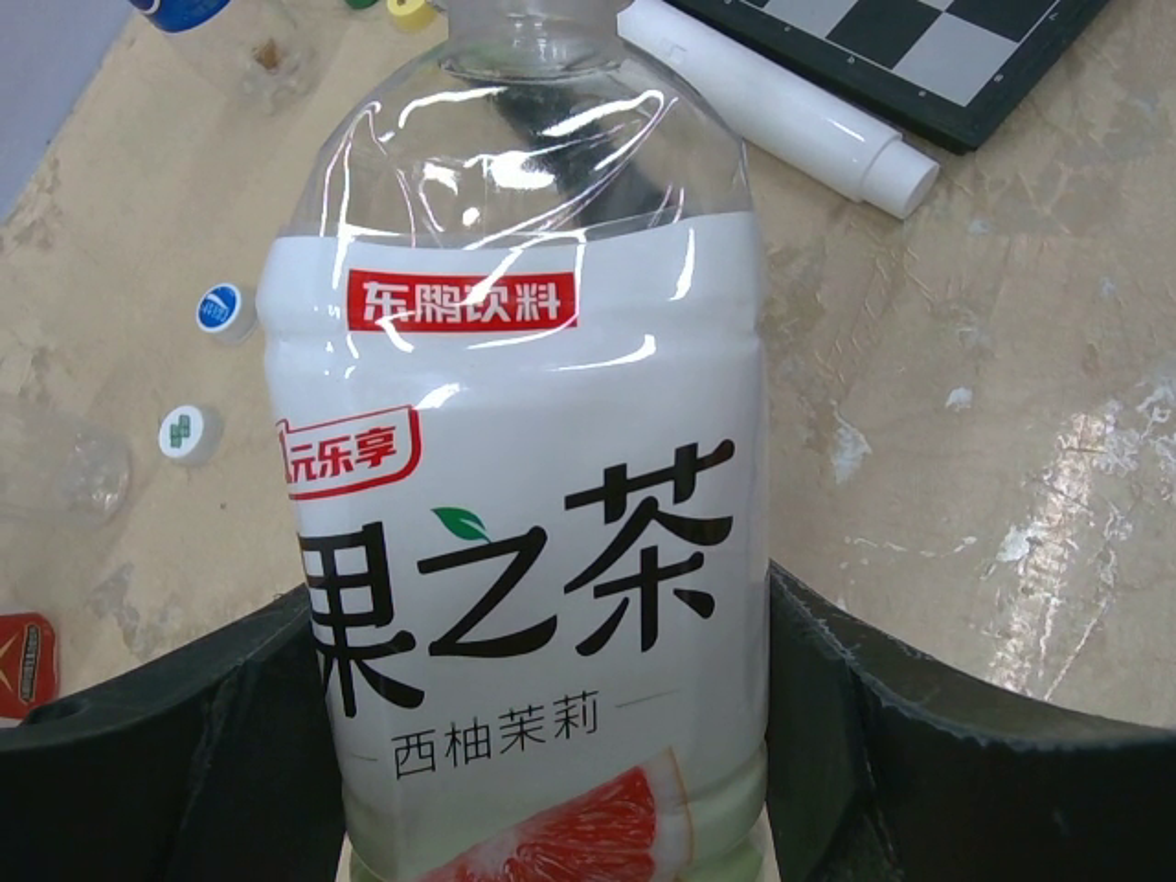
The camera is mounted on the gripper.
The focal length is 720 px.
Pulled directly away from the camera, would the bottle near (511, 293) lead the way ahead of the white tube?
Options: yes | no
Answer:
no
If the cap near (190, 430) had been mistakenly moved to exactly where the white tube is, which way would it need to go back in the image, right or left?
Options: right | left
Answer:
left
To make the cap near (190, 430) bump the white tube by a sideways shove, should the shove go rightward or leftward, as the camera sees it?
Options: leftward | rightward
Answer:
rightward
